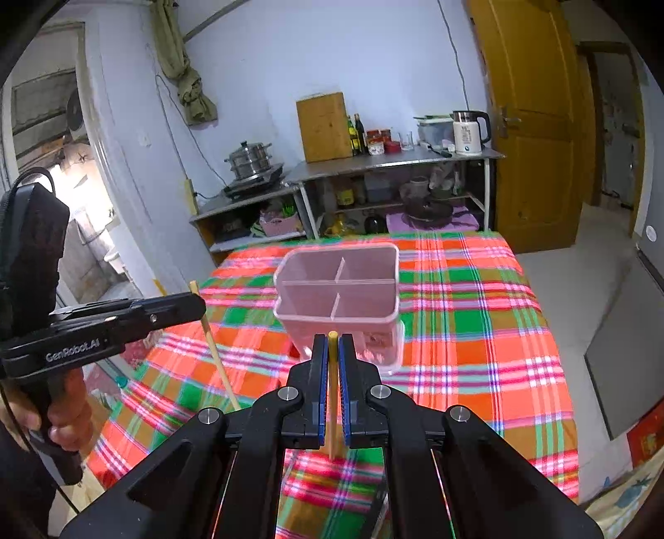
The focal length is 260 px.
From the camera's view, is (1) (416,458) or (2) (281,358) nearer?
(1) (416,458)

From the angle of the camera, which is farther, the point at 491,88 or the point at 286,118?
the point at 286,118

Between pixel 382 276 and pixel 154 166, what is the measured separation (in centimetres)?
145.8

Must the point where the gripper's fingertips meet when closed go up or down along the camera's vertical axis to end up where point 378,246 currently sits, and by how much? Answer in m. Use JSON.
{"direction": "up", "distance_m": 0.076}

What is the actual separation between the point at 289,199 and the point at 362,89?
870 millimetres

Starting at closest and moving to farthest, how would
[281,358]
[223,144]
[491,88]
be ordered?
[281,358] < [491,88] < [223,144]

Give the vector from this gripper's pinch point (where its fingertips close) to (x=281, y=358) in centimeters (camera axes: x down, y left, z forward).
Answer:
(8.9, 7.6, 25.1)

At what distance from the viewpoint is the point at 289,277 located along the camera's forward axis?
1.115 feet

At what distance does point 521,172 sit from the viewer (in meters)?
1.104

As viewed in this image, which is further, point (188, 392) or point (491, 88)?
point (491, 88)

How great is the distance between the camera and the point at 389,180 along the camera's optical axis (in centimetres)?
153.6

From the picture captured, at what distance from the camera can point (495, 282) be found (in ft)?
1.228

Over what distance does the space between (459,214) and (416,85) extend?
880mm

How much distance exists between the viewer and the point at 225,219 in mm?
1601

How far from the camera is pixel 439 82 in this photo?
1158 mm

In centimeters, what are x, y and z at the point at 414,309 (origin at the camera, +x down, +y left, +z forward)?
(5.0, -13.3, 38.6)

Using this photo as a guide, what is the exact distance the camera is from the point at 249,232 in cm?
153.8

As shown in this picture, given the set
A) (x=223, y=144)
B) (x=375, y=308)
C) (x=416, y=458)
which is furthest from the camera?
(x=223, y=144)

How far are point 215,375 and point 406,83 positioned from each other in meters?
1.757

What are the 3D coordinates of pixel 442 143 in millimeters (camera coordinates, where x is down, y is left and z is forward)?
(-782, -650, 1231)

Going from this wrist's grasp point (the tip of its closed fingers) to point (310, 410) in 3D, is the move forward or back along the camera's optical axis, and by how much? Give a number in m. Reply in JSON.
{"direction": "back", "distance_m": 0.056}

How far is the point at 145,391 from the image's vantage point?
1.203 ft

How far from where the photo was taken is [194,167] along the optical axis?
1.405m

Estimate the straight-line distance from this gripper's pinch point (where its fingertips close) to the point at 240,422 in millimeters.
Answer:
69

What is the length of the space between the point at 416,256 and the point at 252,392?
1.348 feet

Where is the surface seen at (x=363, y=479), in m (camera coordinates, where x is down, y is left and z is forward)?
(0.220, -0.037, 0.213)

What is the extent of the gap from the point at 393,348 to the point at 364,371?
22.0cm
